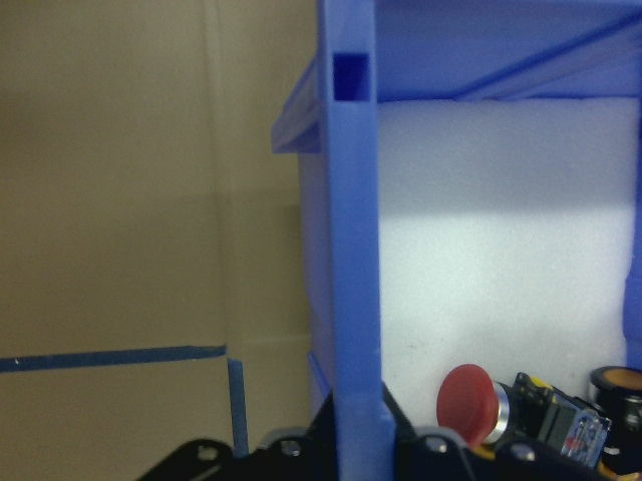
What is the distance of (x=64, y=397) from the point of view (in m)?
0.308

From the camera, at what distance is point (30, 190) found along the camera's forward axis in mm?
294

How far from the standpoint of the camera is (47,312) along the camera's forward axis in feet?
0.991

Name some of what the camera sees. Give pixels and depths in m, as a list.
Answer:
- red button [470, 400]: 0.268 m

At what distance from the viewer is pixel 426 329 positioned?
0.281m

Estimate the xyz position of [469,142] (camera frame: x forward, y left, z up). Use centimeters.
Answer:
(27.0, -8.4, 5.7)

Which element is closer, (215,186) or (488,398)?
(488,398)

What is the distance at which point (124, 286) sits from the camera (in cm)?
30.6

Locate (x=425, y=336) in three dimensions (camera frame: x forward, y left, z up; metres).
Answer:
(0.282, -0.061, -0.059)

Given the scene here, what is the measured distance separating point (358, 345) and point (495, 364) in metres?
0.214

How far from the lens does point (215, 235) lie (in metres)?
0.310

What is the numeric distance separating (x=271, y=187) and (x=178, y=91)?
8.5 cm

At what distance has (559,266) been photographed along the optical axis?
0.294 metres

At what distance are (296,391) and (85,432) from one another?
0.144m

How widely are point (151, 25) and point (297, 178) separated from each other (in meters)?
0.133

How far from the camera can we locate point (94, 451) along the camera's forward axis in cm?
31.3
